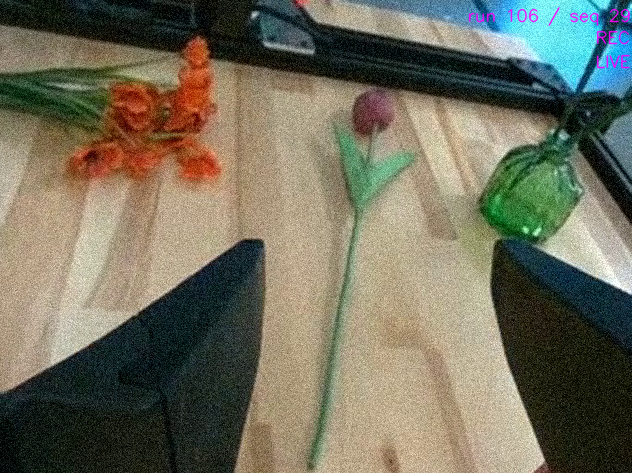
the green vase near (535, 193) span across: 8cm
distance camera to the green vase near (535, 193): 46cm
